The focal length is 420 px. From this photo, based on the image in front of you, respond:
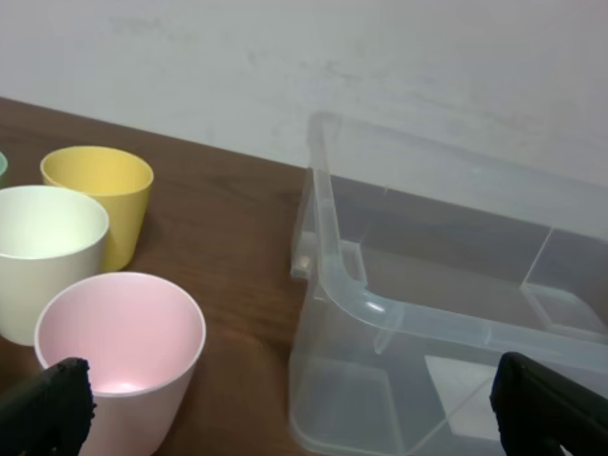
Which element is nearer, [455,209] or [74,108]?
[455,209]

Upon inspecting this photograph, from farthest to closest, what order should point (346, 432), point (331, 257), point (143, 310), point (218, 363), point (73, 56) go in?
point (73, 56) > point (218, 363) > point (346, 432) > point (143, 310) > point (331, 257)

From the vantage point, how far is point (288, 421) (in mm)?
275

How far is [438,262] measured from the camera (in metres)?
0.487

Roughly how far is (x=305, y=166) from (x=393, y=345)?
455 mm

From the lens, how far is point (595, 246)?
0.474 metres

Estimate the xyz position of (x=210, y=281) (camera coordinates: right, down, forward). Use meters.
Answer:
(-0.082, 0.047, 0.364)

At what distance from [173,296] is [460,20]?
491mm

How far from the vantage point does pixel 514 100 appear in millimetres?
577

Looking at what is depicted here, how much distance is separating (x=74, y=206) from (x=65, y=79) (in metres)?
0.363

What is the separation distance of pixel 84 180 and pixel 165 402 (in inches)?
8.44

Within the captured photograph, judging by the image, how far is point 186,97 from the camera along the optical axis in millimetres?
559

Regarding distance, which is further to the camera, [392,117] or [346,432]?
[392,117]

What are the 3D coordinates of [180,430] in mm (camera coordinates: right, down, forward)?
(-74, 122, 248)

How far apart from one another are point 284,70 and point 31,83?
338 millimetres

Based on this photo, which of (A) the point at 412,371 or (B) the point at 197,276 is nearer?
(A) the point at 412,371

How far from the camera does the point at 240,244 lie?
42.3cm

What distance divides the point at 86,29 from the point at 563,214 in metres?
0.598

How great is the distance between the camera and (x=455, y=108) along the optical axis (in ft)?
1.905

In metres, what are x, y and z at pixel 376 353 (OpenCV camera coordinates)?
(0.034, 0.060, 0.202)

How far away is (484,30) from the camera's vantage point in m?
0.529

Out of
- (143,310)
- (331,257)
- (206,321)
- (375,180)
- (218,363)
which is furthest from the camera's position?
(375,180)

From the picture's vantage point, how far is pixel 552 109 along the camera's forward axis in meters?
0.586
